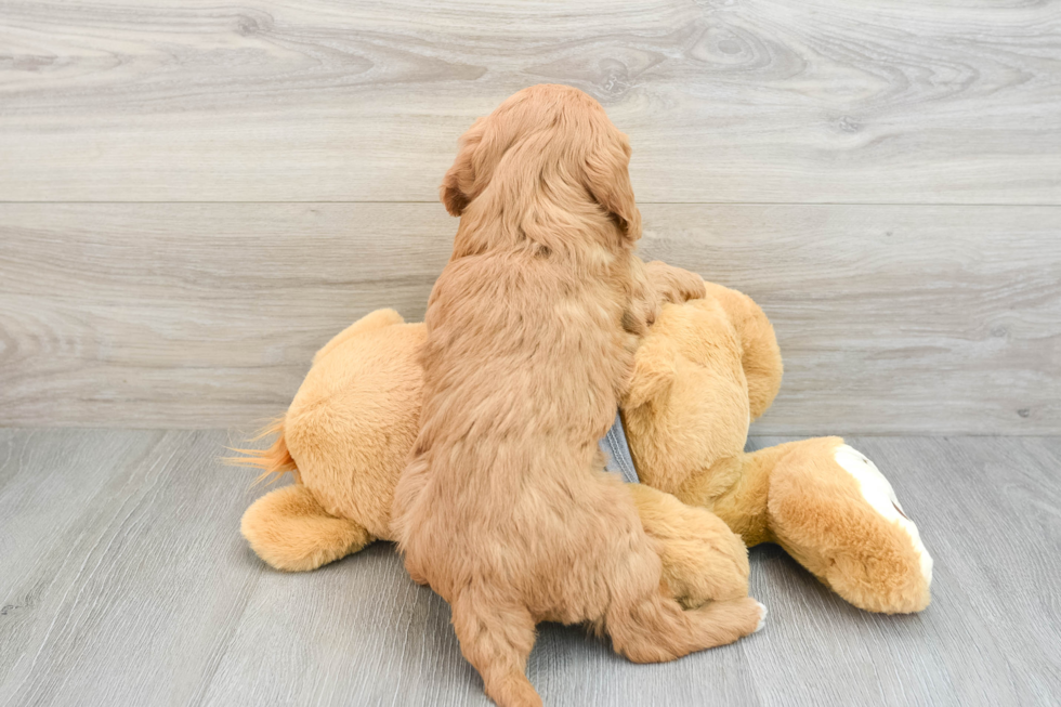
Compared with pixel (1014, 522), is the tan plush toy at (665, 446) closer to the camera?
yes
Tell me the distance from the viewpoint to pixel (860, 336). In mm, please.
about 817 millimetres
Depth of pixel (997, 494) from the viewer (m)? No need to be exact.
about 0.77 metres
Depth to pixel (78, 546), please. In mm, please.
about 704 millimetres
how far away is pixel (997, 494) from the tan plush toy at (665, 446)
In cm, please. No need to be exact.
about 32 centimetres
